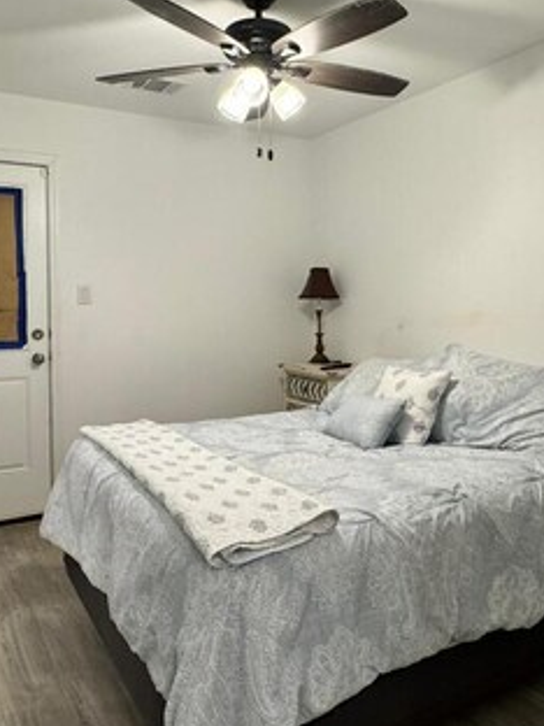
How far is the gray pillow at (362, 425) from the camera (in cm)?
279.7
